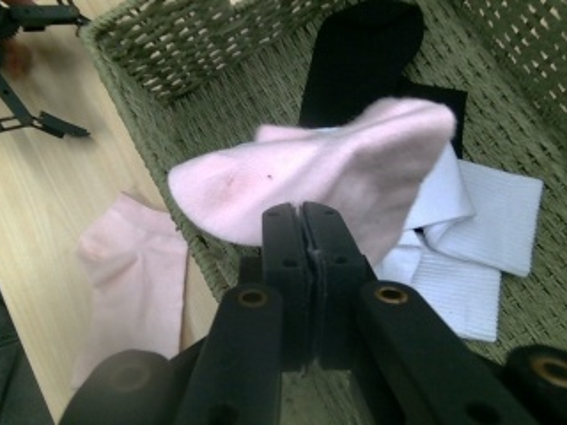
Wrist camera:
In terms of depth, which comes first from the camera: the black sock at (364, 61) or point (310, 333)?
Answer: point (310, 333)
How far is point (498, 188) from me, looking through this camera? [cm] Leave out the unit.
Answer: 28
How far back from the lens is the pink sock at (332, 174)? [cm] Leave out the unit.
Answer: 13
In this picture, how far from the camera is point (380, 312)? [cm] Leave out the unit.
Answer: 7
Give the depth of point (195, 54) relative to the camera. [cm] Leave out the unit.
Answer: 28
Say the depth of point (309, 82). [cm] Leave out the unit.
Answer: 31
